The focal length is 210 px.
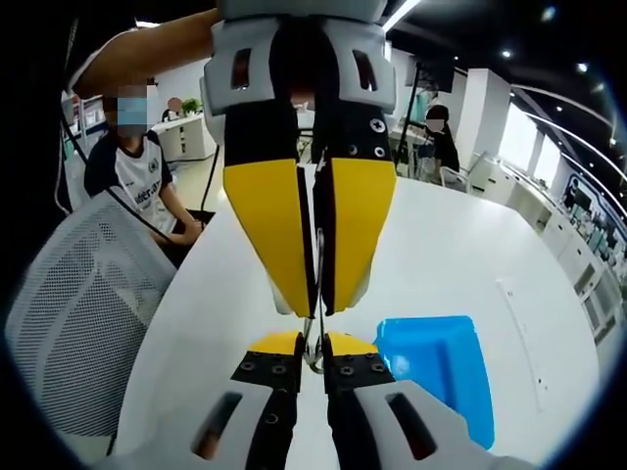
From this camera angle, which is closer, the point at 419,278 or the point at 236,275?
the point at 236,275

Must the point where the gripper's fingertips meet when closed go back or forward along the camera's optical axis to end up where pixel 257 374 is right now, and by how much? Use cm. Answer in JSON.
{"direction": "back", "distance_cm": 6.2}

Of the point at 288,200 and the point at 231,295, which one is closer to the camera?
the point at 288,200

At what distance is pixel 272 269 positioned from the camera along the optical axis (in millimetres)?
57

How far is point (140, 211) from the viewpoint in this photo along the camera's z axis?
0.520 m

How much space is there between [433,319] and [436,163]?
2172mm

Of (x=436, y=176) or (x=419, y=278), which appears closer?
(x=419, y=278)

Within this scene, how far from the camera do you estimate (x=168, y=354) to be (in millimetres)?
162

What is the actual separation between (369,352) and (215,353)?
7.10 inches

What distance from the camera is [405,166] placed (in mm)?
2052

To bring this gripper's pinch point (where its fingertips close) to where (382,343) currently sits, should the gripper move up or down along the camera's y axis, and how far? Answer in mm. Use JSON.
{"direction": "down", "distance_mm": 34}

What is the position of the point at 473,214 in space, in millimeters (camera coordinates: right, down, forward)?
(487, -75, 500)

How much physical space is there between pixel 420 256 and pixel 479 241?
22.5 cm

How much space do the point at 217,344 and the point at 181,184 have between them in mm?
2557

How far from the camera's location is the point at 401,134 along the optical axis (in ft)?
5.644

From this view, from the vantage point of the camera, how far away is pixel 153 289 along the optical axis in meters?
0.218

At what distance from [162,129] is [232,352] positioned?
2.774m

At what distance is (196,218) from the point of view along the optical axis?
75.7 centimetres

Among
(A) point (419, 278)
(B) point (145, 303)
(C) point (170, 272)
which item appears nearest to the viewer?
(B) point (145, 303)

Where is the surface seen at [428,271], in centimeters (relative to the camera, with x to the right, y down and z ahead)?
(18.7, 5.3, 30.4)

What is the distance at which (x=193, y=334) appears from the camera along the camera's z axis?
0.191 metres

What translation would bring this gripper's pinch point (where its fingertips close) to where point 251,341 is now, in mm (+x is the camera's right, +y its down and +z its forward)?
(-74, 49, 74)

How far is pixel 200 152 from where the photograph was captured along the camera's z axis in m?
2.695

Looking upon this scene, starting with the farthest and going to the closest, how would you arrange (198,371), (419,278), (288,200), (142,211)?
(142,211) → (419,278) → (198,371) → (288,200)

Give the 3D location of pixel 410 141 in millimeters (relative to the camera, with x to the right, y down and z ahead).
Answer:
(967, -992, 1773)

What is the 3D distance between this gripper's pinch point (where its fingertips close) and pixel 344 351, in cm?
4.5
